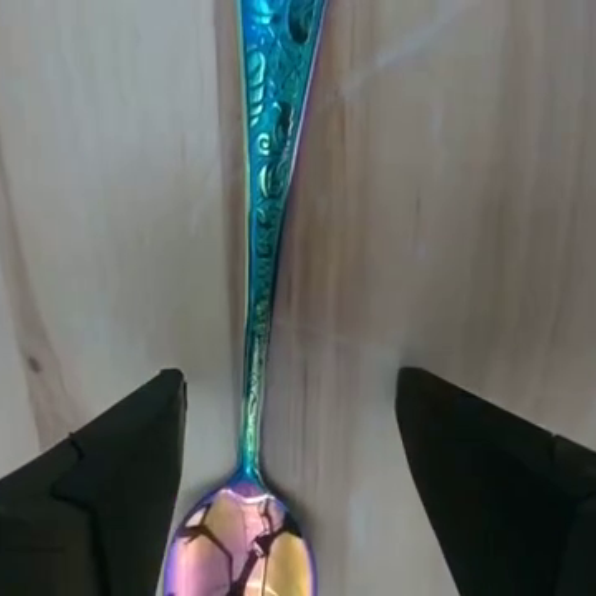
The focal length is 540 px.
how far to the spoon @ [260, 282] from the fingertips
2.5 centimeters.
